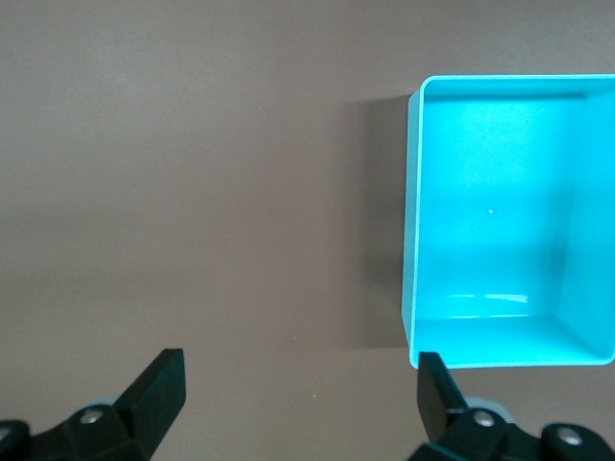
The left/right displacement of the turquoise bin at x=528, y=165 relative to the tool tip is 265 mm to the right.
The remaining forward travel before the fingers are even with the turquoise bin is 349 mm.
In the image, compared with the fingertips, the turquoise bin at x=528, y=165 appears higher.
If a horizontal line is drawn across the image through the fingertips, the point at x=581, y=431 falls below it.
